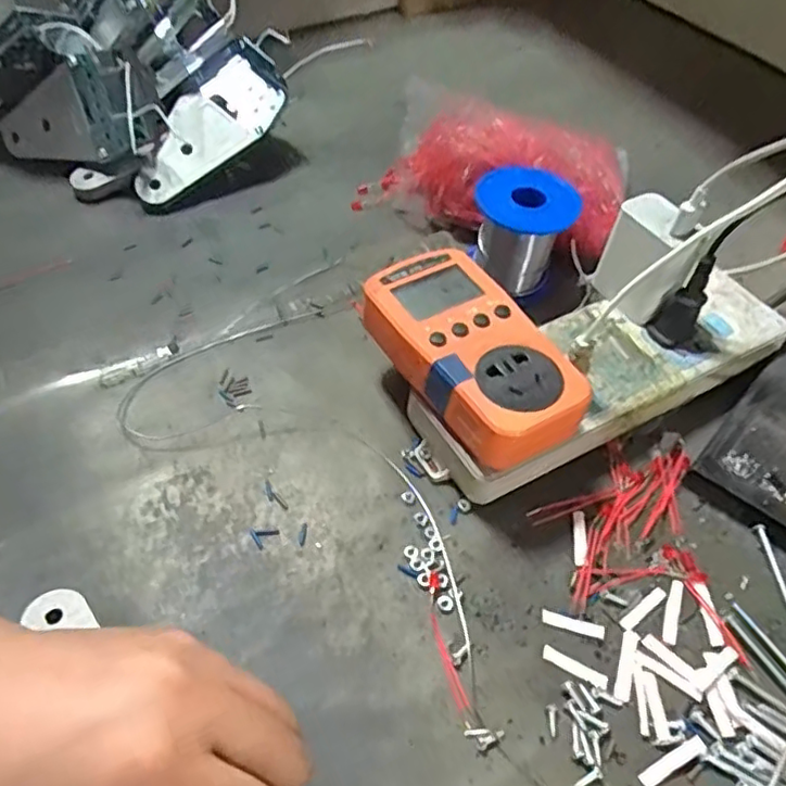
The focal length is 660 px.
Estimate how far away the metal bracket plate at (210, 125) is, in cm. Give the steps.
Opposite edges: (134, 191), (281, 75)
Physical span ≈ 14.1 cm
Span in the image = √((281 − 134)² + (191 − 75)²) = 187 px
Distance = focal length × physical span / span in the image = 660 × 14.1 / 187 = 49.8 cm
